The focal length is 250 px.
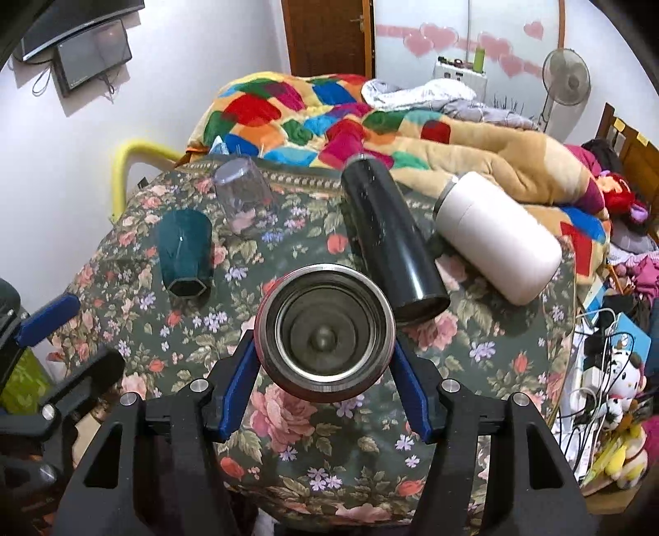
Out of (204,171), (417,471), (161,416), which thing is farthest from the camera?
(204,171)

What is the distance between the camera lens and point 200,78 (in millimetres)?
1187

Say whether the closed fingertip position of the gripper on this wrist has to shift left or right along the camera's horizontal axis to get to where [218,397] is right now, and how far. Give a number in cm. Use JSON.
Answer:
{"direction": "left", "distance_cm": 3.4}

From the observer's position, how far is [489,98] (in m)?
1.233

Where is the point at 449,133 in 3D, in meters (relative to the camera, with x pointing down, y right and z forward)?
(-0.366, 0.338, 0.538)

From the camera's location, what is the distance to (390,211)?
0.739 ft

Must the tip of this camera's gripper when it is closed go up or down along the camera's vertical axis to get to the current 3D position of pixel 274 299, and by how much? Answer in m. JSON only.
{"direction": "up", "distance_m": 0.026}

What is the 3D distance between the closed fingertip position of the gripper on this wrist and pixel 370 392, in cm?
10.0

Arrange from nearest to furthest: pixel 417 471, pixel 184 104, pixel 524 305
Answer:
1. pixel 417 471
2. pixel 524 305
3. pixel 184 104

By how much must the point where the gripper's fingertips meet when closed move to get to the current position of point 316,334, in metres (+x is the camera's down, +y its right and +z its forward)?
(-0.012, -0.003, -0.028)

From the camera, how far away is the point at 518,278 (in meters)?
0.179

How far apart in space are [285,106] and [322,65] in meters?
2.060

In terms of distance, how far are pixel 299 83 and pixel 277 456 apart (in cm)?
102.0

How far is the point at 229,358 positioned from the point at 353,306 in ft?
0.179

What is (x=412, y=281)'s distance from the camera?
0.604 feet

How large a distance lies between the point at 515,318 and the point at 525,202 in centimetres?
40.1

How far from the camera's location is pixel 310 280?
0.342 ft

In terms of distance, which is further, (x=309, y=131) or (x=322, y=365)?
(x=309, y=131)

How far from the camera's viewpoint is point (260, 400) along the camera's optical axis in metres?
0.199

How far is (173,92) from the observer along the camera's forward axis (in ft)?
3.403

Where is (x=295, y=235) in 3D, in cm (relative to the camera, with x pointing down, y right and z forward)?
(-4.4, -3.0, 29.9)

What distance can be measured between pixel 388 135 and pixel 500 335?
58.1 cm

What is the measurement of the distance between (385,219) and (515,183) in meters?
0.456

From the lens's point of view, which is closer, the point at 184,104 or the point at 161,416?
the point at 161,416

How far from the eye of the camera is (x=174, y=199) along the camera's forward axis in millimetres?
548

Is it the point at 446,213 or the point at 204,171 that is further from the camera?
the point at 204,171

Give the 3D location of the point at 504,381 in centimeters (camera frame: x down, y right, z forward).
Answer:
(10.1, 17.2, 17.7)
